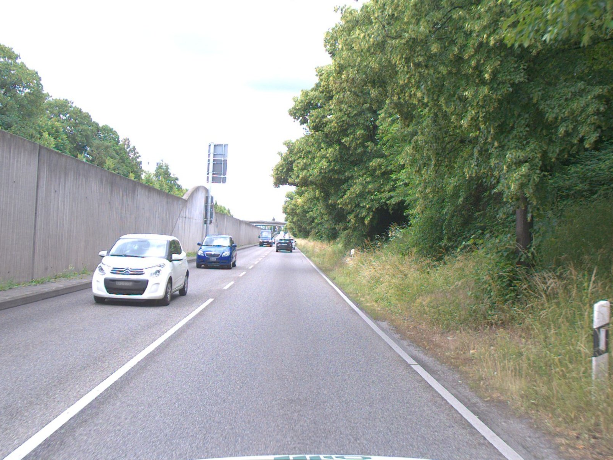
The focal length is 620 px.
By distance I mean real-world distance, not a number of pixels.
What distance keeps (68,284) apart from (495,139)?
11.7m

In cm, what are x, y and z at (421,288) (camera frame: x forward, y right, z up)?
(1354, 250, -121)

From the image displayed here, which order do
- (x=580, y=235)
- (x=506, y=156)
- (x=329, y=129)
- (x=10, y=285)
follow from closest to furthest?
(x=506, y=156), (x=580, y=235), (x=10, y=285), (x=329, y=129)

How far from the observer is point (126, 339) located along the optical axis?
8879 mm

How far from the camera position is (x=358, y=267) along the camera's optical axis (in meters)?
22.6

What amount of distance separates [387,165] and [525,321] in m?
15.4

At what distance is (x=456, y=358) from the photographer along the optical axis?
7765mm

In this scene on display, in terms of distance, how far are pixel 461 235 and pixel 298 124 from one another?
1502 centimetres

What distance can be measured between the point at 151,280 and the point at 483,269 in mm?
7070

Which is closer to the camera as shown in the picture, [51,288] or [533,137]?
[533,137]

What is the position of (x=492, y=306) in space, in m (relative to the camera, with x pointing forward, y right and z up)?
(10.59, 3.15, -1.24)

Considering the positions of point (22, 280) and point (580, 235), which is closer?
point (580, 235)

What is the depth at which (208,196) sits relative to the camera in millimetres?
47157

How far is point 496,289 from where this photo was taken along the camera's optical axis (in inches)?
418

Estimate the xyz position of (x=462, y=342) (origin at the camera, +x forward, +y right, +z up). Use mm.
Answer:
(8681, 2165, -1493)

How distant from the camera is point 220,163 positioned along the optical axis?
46.5 metres

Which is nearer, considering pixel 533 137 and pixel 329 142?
pixel 533 137

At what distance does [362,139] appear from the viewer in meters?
28.1

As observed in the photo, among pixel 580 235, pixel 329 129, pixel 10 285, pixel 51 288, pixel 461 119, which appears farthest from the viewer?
pixel 329 129

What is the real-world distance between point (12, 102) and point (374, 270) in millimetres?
65109

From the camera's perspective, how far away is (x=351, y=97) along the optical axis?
38.1ft

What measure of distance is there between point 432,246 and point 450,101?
375 inches

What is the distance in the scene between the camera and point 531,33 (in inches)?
217
